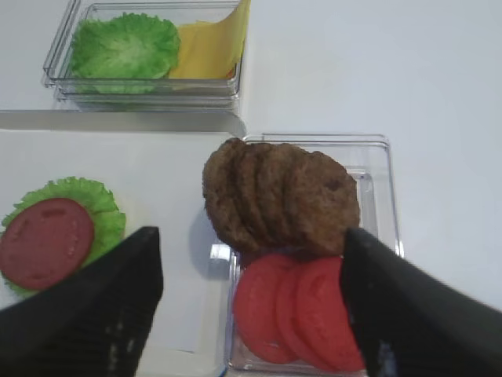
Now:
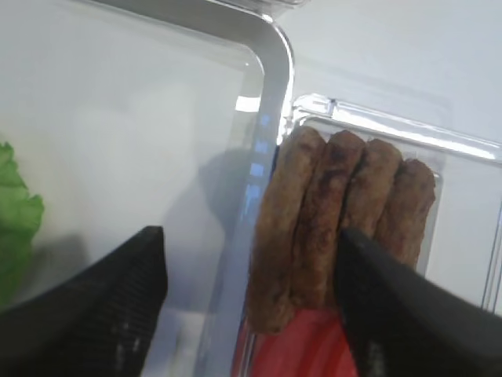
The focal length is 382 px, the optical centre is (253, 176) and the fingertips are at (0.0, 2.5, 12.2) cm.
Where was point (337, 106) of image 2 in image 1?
[267, 136]
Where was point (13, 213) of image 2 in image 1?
[112, 223]
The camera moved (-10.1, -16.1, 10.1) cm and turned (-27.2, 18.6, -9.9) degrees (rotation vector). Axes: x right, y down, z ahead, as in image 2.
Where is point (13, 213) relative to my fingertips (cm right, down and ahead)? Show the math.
In image 1: (112, 223)
Lens distortion: small
Corrected for the turn = (112, 223) rotated by (27.2, -18.6, 9.9) degrees = (-67, -23)
Disparity in y = -23 - 213 = -236 px
Pixels from centre = -23 - 176 = -199 px
Depth = (focal length * move down - pixels from centre * move ahead) / disparity = (382 * (-16.1) - (-199) * 10.1) / (-236) = (-6150.2 - (-2009.9)) / (-236) = -4140.3 / (-236) = 17.5 cm
Right of the camera ~ -10.8 cm
Down from the camera ~ 1.7 cm
From the fingertips = (right, down, depth) - fingertips = (-10.8, 1.7, 17.5) - (0.0, 2.5, 12.2) = (-10.8, -0.8, 5.3) cm
Between the fingers? no
